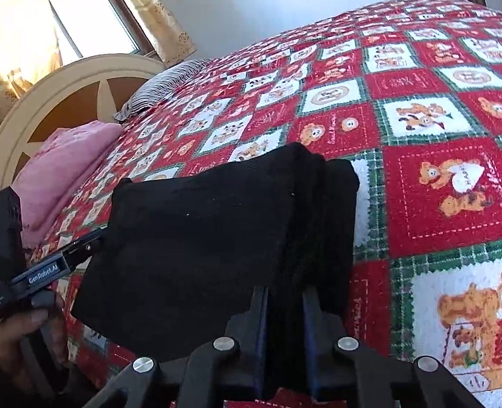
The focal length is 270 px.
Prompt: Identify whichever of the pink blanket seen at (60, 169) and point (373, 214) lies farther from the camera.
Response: the pink blanket seen at (60, 169)

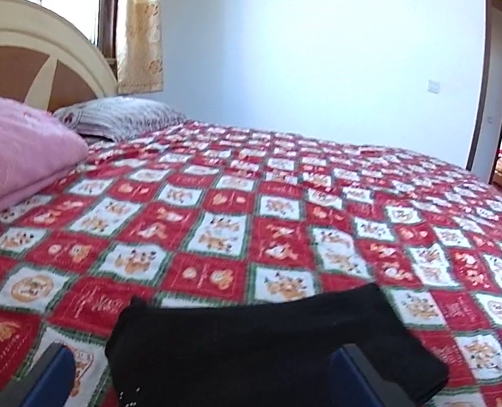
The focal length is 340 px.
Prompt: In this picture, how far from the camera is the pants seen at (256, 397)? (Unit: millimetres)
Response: 235 millimetres

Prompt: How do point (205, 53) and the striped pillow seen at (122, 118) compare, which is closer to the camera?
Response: the striped pillow seen at (122, 118)

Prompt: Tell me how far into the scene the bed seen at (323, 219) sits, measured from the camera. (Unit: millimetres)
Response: 635 millimetres

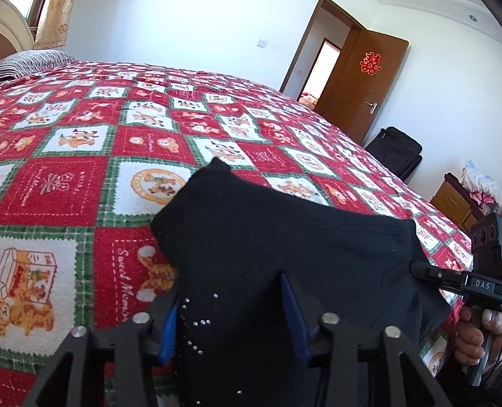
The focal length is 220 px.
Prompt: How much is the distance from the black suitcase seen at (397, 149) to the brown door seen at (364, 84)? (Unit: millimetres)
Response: 949 millimetres

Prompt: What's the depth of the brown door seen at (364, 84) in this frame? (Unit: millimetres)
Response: 2202 millimetres

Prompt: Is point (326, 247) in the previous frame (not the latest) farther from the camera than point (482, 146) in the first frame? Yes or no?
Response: yes

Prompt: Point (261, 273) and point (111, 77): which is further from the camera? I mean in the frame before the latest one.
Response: point (111, 77)

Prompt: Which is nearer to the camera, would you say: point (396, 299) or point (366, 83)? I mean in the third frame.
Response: point (396, 299)

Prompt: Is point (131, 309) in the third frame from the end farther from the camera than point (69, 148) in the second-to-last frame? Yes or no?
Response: no

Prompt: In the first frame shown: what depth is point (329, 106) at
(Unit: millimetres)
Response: 290 millimetres

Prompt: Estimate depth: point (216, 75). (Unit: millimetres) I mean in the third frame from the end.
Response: 909 millimetres

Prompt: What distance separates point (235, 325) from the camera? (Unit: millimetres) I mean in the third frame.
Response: 100 millimetres

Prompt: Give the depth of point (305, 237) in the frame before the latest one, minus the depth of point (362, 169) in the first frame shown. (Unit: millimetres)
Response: 363 millimetres

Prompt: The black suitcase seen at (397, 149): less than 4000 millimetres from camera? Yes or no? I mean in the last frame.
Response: yes

